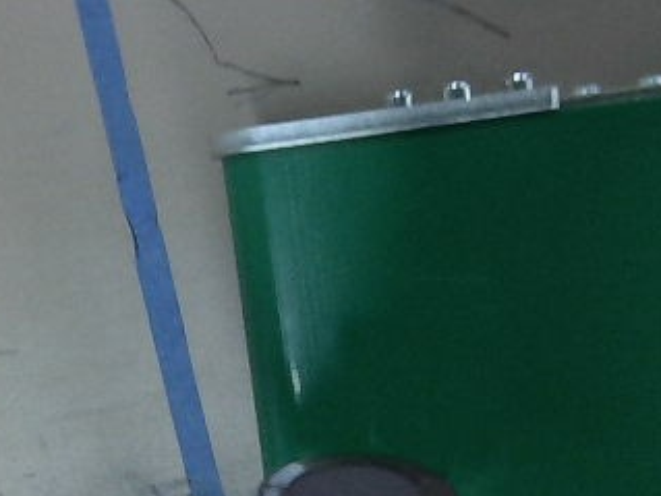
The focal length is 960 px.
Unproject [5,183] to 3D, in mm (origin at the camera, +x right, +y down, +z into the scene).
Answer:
(-103, -20, 302)

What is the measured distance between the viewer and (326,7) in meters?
0.304

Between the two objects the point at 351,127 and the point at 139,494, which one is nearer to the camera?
the point at 351,127

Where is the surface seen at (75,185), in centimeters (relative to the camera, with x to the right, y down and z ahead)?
(-8.1, -2.0, 30.3)

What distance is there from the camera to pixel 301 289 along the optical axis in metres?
0.233

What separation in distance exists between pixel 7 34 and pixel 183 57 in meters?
0.056

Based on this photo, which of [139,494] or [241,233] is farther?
[139,494]

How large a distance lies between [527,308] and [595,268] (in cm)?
1.9

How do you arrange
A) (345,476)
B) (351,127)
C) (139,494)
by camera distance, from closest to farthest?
1. (345,476)
2. (351,127)
3. (139,494)

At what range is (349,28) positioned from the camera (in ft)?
0.998

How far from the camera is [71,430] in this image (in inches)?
11.89

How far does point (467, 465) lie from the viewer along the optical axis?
0.766ft

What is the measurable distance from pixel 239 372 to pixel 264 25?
0.356ft

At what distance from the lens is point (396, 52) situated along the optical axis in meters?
0.304

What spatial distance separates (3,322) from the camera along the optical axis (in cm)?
30.2

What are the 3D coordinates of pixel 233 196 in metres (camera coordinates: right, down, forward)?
(-0.024, -0.013, 0.235)

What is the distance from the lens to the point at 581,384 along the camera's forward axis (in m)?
0.235

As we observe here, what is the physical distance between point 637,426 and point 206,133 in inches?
6.09

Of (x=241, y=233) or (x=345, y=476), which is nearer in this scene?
(x=345, y=476)

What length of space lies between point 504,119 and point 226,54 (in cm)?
10.6

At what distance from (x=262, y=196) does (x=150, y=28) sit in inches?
3.87

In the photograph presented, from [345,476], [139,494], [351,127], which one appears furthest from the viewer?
[139,494]

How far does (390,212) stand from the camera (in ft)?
0.768
